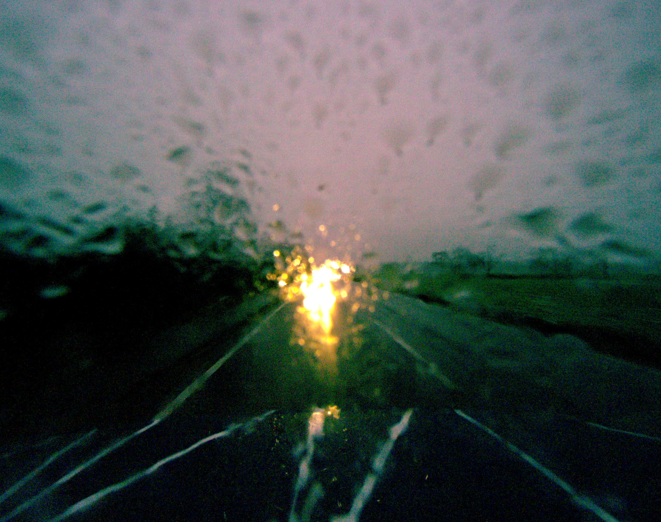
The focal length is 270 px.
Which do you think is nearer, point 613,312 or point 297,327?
point 297,327

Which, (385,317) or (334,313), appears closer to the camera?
(385,317)

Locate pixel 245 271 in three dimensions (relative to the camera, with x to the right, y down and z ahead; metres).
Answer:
(-8.11, 0.96, 24.88)

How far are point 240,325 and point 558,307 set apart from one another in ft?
74.1

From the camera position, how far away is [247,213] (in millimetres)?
28557

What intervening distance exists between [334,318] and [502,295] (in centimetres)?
2621

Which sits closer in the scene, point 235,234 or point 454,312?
point 454,312

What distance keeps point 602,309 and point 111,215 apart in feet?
190

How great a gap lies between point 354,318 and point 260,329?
3.18 meters

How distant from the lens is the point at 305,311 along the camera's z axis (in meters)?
11.0

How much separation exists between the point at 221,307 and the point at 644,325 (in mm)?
21721

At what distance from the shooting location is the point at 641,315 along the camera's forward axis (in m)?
17.0

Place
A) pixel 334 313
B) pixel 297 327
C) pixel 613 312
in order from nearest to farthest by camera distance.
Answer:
pixel 297 327 → pixel 334 313 → pixel 613 312

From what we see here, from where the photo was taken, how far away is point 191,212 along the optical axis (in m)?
27.2

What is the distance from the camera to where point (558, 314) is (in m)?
16.9

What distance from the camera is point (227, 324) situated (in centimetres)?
957

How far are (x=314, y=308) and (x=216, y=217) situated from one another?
59.7ft

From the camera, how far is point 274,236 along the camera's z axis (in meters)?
59.3

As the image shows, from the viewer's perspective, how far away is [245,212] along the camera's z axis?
28.5 meters

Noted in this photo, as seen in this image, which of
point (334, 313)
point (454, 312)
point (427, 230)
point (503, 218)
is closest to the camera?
point (503, 218)

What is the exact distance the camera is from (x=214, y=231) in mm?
27642

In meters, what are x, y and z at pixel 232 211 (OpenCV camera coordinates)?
(-10.56, -5.19, 28.48)

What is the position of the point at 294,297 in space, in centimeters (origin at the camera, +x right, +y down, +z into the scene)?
(-238, 233, 1690)
